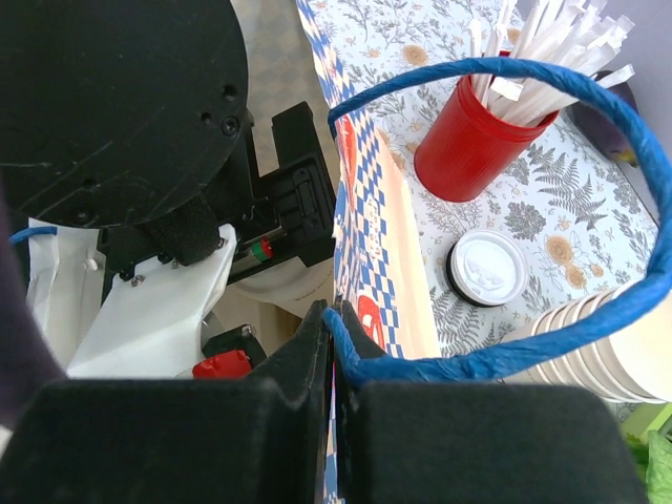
the white lid near [488, 267] width (cm): 9
the white lid near [488, 267] distance from lens (cm): 49
